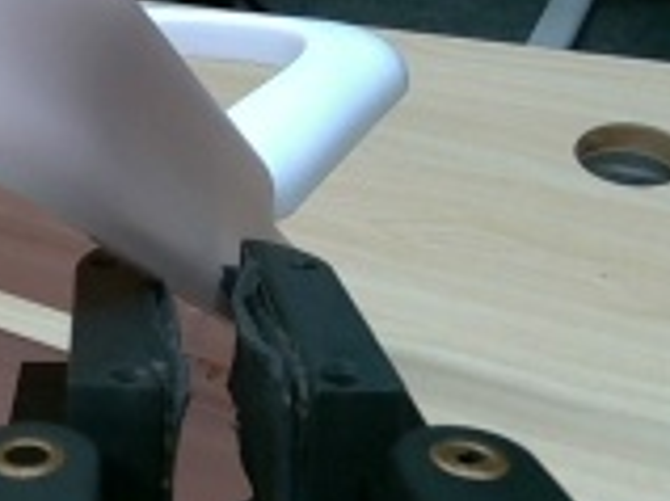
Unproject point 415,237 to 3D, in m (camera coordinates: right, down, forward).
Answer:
(0.034, -0.006, 0.435)

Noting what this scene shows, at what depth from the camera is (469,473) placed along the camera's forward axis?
2.80 inches

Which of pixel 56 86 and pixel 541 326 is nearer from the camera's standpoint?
pixel 56 86

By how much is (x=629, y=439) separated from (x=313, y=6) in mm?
1577

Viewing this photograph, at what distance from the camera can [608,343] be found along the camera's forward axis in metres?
0.39

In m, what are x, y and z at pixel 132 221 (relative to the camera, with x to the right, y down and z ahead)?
(-0.020, -0.003, 0.088)

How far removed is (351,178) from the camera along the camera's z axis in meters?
0.47

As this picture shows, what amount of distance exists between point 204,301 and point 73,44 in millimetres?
33

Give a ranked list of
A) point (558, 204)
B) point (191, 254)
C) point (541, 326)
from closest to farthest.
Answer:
point (191, 254) → point (541, 326) → point (558, 204)

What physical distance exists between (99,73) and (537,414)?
0.999 feet

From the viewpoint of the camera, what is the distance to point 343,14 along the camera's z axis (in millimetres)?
1804

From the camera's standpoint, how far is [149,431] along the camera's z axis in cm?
7.4

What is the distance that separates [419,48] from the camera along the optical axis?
55.2cm

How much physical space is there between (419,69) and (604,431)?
0.25 m

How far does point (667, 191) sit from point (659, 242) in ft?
0.12

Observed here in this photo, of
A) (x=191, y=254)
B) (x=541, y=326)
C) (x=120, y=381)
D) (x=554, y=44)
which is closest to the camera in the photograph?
(x=120, y=381)

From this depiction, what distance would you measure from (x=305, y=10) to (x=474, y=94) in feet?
4.49

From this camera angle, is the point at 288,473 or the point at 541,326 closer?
the point at 288,473

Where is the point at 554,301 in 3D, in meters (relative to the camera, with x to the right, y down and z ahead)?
(0.086, 0.021, 0.405)

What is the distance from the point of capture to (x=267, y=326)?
0.295 ft

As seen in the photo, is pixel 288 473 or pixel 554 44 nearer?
pixel 288 473

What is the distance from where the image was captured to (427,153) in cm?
47.9

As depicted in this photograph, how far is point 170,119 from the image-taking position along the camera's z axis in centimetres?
9.4
